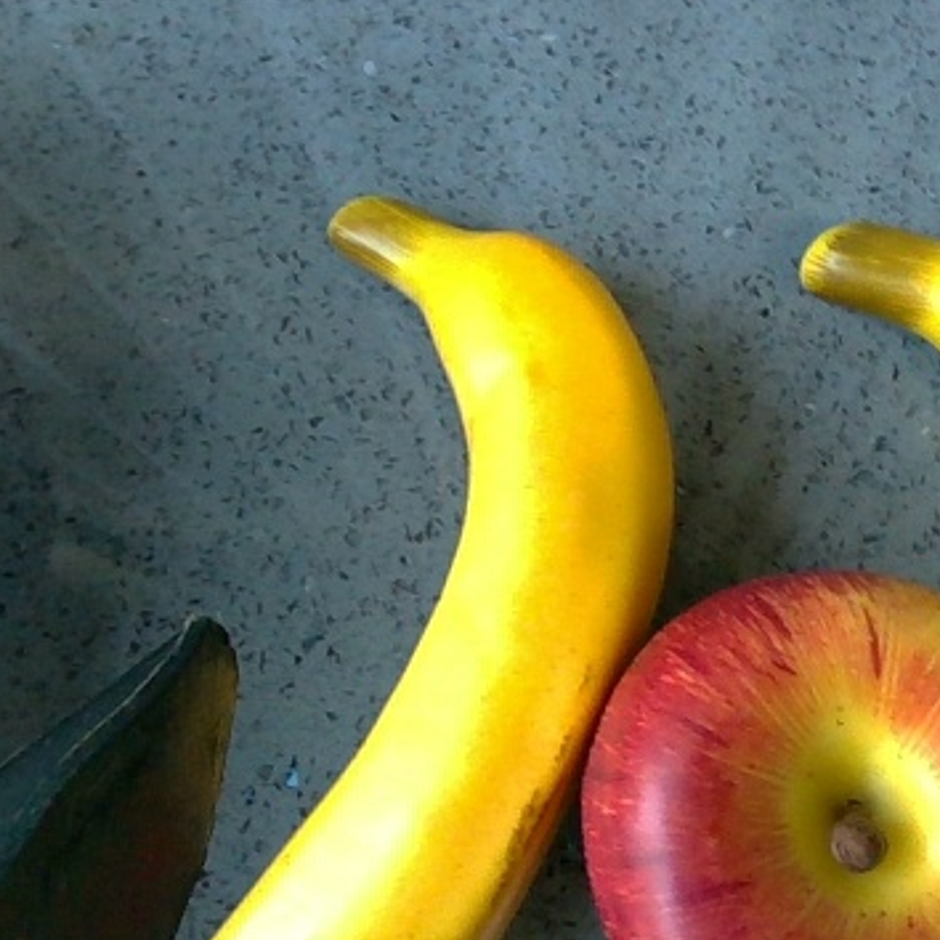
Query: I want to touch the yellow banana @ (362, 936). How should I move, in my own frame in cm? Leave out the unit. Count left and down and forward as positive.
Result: [+3.8, +7.2, +2.0]
